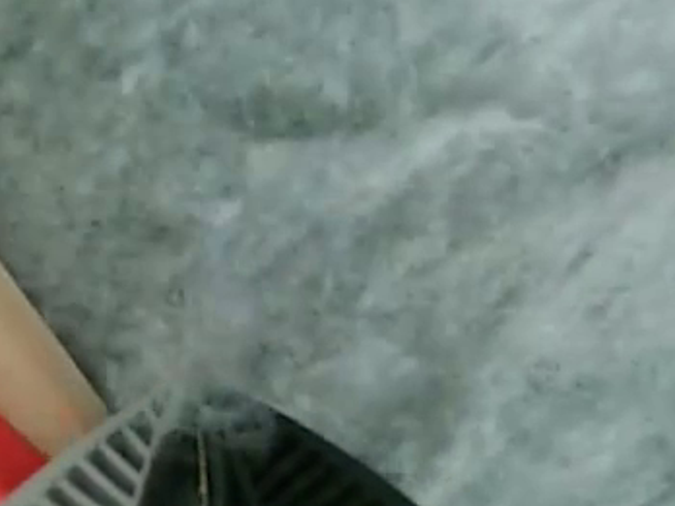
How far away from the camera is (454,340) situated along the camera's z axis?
12.0 centimetres

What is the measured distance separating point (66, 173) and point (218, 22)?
0.027m

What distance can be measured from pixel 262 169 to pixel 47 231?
29mm

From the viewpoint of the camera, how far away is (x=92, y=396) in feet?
0.387

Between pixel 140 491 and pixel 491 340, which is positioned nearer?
pixel 140 491

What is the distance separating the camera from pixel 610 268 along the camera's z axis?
0.118m

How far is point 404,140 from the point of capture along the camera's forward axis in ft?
0.360

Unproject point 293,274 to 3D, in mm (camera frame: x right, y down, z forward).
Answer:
(-6, 3, 115)

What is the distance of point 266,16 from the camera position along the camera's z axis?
10.3cm

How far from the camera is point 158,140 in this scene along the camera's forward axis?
10.8 cm

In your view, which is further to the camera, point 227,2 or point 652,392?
point 652,392

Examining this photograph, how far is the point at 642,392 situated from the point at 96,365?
0.076 meters

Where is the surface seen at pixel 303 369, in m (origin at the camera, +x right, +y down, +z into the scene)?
(-0.005, 0.016, 0.120)

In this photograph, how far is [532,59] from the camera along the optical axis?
0.107 metres

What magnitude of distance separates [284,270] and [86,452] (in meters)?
0.034

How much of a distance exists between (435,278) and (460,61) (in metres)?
0.028

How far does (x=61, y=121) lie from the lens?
106 mm

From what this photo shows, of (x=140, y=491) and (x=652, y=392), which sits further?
(x=652, y=392)

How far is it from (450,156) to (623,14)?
0.025m

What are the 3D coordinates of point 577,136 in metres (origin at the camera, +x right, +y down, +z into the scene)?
(0.029, -0.014, 0.111)

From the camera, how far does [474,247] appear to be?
116 millimetres
